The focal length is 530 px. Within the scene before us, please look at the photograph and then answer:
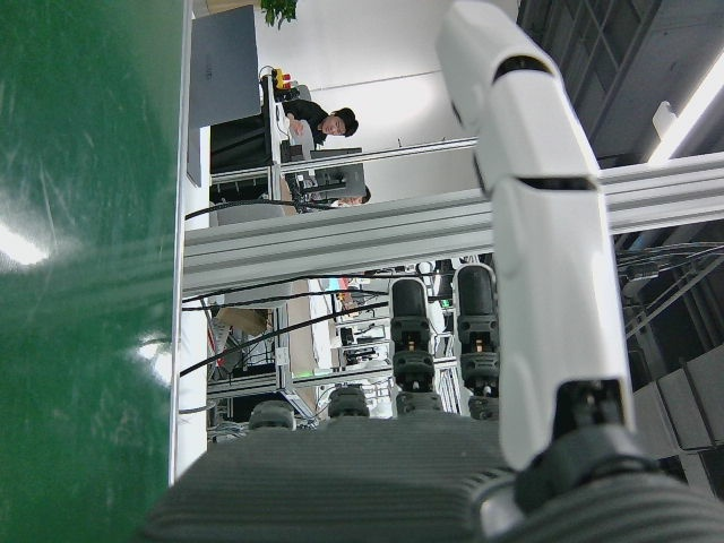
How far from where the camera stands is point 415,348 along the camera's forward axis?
22.6cm

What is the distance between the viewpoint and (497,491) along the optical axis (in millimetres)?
76

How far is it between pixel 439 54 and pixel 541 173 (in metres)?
0.047

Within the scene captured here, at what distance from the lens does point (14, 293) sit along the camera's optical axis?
17.1cm

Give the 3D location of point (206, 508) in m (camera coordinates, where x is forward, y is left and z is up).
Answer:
(0.075, 0.022, -0.033)

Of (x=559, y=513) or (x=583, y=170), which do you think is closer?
(x=559, y=513)

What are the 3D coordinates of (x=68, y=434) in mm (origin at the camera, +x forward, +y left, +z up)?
(196, 111, -60)

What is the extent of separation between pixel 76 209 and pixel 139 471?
128 millimetres

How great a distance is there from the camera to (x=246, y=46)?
1.148 metres

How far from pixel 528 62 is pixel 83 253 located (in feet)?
0.642

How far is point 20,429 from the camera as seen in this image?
0.553ft

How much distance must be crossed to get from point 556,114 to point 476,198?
42.6 cm

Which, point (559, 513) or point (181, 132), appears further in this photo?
point (181, 132)

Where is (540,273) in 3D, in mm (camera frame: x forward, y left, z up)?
(81, -27, 0)

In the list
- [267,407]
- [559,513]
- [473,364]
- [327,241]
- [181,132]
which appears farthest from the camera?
[327,241]

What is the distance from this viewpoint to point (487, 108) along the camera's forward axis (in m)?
0.098

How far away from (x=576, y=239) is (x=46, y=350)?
183 mm

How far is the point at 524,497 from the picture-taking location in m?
0.074

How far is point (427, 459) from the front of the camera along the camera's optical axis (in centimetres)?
8.6

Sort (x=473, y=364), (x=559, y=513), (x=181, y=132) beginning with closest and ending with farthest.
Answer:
(x=559, y=513) < (x=473, y=364) < (x=181, y=132)

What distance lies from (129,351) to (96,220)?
0.219 feet

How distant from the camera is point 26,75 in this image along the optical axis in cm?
18.9

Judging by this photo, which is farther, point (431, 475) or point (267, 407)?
point (267, 407)
